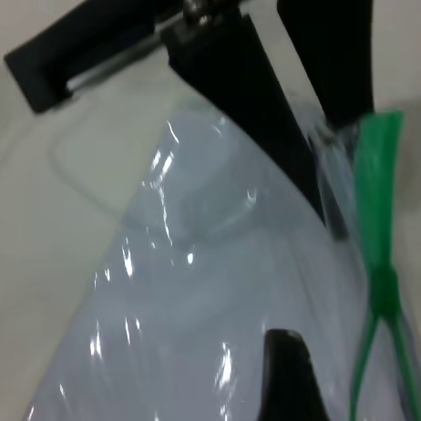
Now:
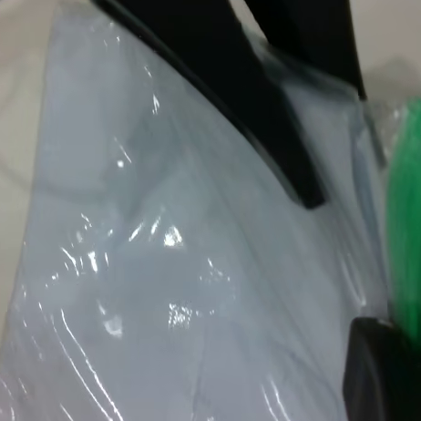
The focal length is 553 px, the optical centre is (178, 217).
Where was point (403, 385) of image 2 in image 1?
on the gripper
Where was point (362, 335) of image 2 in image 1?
on the gripper
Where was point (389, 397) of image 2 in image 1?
on the gripper
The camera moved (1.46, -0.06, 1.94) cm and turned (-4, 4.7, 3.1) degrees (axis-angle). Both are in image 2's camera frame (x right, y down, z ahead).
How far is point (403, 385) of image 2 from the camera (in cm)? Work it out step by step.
In image 1: it moves with the camera, so can't triangulate
Estimated depth ~ 9.9 cm
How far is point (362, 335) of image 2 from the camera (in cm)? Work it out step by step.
In image 1: it moves with the camera, so can't triangulate
Estimated depth ~ 12.4 cm
